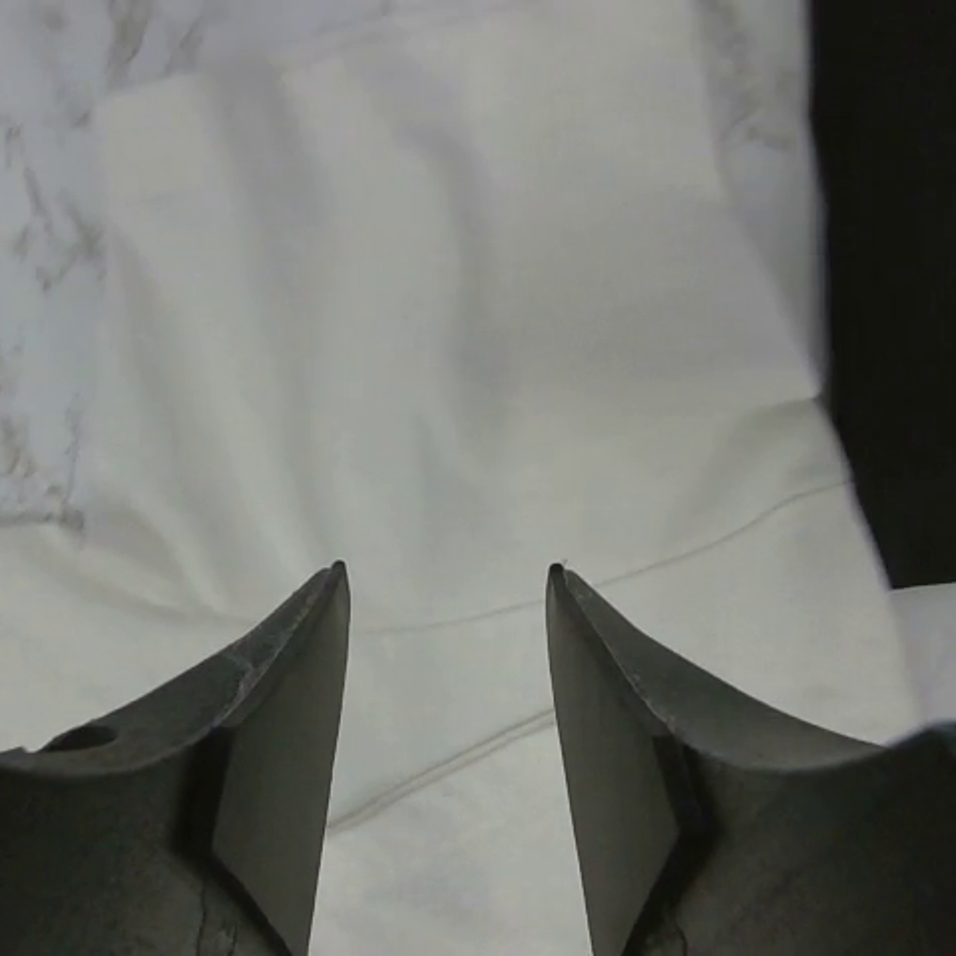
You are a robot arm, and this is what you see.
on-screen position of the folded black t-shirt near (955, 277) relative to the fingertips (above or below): Above.
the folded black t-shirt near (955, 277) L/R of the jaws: Right.
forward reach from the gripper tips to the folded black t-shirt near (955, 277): 119 mm.
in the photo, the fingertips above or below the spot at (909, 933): Above.
